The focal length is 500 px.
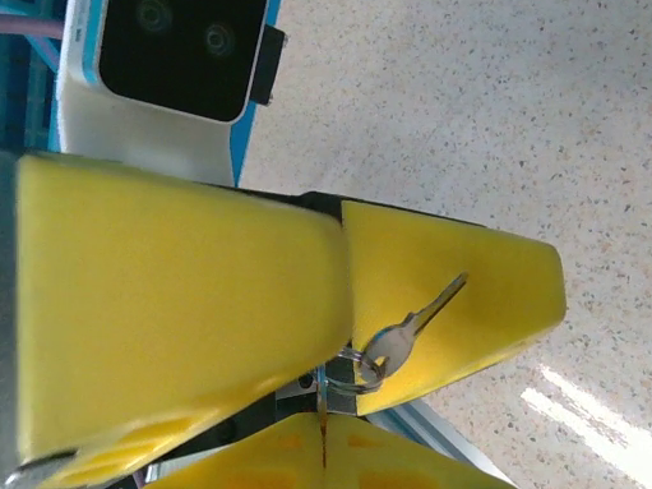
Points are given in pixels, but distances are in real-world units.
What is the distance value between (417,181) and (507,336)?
0.31m

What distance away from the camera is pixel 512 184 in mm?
335

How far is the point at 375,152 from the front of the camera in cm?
44.5

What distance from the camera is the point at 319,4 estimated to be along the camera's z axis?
1.723ft

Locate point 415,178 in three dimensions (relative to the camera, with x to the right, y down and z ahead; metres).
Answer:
(0.072, -0.053, 0.406)

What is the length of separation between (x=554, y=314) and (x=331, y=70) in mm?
446

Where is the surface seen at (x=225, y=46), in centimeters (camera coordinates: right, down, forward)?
(-2.7, -5.3, 13.4)

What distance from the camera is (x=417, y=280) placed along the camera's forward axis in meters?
0.11

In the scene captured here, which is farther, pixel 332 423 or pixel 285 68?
pixel 285 68

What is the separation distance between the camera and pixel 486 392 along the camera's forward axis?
1.124ft

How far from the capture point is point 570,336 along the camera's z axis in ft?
0.98

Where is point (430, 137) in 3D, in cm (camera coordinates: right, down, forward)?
(8.2, -8.4, 39.5)

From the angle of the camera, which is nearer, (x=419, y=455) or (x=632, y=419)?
(x=419, y=455)

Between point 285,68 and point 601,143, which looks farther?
point 285,68

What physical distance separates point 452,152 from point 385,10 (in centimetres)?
15.6

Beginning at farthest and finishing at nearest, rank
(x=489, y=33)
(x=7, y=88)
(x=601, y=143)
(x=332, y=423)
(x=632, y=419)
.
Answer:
1. (x=7, y=88)
2. (x=489, y=33)
3. (x=601, y=143)
4. (x=632, y=419)
5. (x=332, y=423)

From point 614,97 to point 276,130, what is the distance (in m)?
0.38

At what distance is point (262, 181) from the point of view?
0.60 metres

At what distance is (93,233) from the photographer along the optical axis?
0.05 metres

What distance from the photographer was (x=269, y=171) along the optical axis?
1.937 ft

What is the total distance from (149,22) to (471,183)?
0.28 m

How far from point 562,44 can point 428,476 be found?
0.32 metres

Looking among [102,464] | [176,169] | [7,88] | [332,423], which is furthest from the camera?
[7,88]
